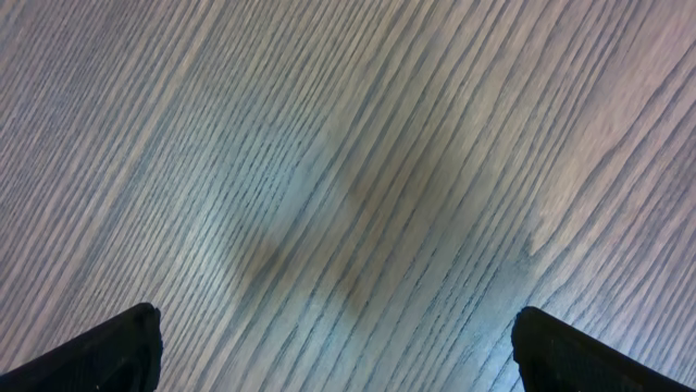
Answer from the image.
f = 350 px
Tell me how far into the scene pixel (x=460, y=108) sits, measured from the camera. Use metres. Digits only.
0.194
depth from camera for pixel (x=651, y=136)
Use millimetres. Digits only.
195
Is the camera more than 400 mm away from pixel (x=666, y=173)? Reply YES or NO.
NO
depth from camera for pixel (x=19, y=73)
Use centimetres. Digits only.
19.4
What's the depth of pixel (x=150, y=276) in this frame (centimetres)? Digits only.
19.4
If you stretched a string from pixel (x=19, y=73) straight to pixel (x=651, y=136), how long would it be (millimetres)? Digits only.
353
